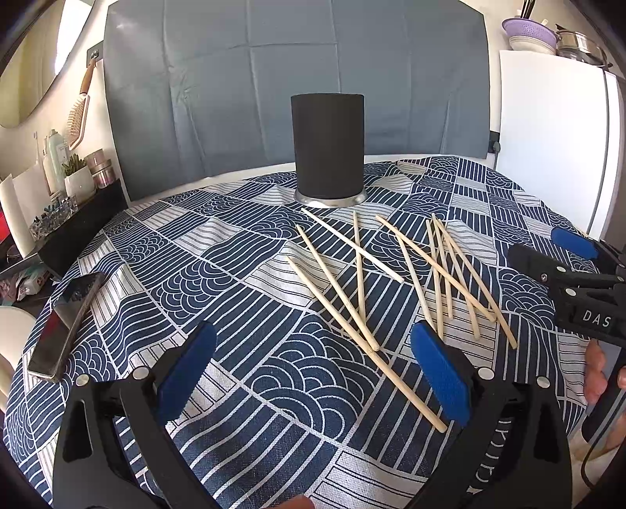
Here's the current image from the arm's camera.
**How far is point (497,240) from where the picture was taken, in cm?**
25.2 cm

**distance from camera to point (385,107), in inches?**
20.7 in

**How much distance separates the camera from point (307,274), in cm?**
22.0 cm

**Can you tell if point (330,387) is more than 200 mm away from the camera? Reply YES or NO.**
NO

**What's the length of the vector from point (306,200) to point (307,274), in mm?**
165 mm

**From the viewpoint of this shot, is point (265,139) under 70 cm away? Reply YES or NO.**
YES

